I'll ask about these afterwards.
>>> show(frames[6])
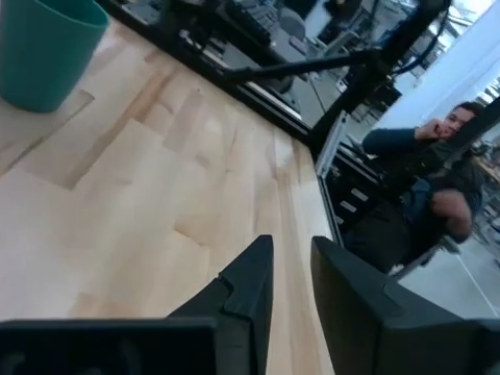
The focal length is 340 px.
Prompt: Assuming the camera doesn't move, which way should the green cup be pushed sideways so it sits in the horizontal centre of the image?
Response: right

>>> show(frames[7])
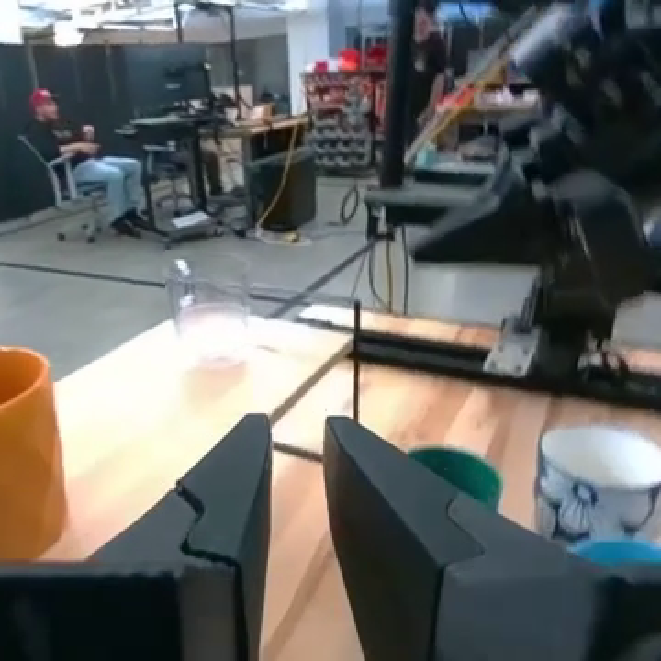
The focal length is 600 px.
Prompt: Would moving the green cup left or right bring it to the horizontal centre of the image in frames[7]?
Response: left

